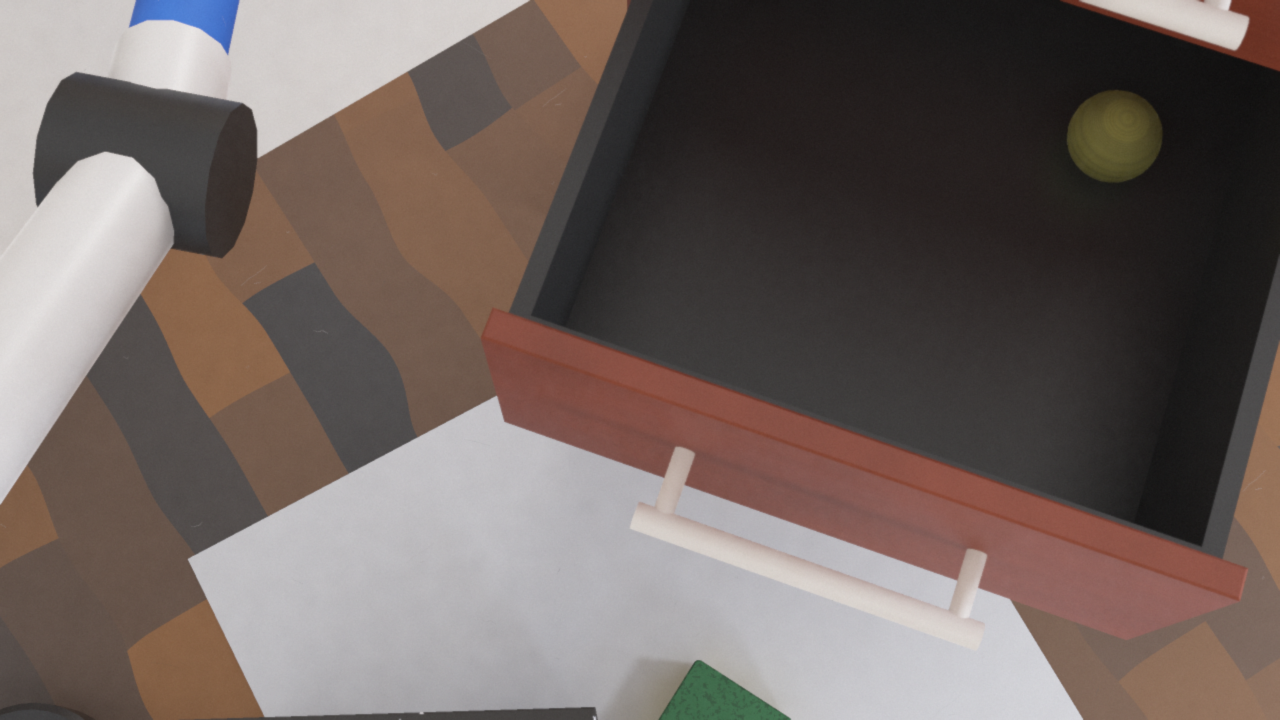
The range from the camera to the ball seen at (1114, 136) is 70.5 cm.
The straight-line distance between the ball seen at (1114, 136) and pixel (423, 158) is 49.3 cm.
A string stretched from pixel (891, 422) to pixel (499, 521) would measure 35.5 cm.
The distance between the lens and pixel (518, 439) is 101.4 cm.
